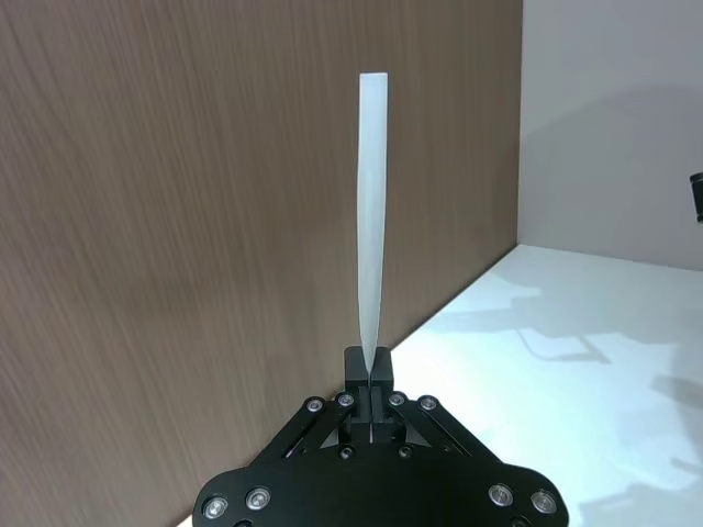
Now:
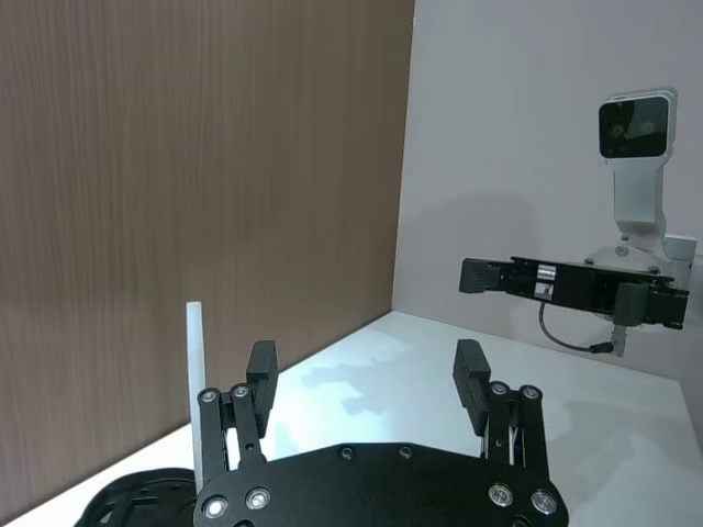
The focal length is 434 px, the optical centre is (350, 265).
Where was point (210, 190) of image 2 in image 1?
[318, 147]
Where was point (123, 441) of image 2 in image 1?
[272, 425]
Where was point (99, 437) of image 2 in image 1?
[250, 425]
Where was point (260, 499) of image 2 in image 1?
on the gripper
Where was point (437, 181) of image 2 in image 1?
[569, 83]
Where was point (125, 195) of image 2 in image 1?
[232, 174]
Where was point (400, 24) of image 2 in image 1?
out of view
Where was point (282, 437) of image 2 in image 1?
hidden
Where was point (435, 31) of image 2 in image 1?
out of view
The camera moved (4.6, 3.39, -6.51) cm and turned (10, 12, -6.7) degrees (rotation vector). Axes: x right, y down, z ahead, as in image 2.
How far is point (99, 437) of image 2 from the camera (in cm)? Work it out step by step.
Match in image 1: (250, 425)
Lens distortion: small
Without the rotation = (250, 425) rotated by (-10, -12, 6.7) degrees = (107, 515)
Shift in y = 515 − 437 = 78 px
Pixels from centre = 515 − 265 = 250 px
Depth = (focal length × move down − pixels from centre × move ahead) / shift = (434 × 3.39 − 250 × (-6.51)) / 78 = (1471.26 − (-1627.5)) / 78 = 3098.76 / 78 = 39.7 cm
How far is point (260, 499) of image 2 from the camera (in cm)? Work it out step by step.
Match in image 1: it moves with the camera, so can't triangulate
Estimated depth ≈ 10.5 cm
